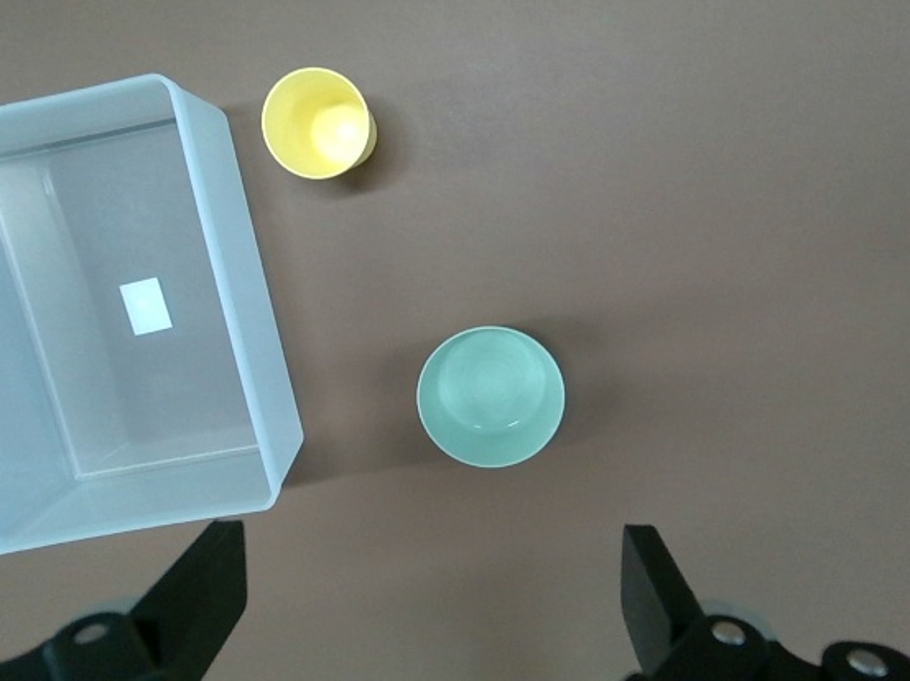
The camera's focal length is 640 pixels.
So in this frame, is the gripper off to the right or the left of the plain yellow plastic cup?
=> Right.
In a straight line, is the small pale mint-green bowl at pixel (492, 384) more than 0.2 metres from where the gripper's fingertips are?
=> Yes.
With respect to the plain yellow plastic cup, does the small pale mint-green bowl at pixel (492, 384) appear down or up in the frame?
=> Down.
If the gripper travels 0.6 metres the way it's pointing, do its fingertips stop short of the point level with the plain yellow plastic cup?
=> No.
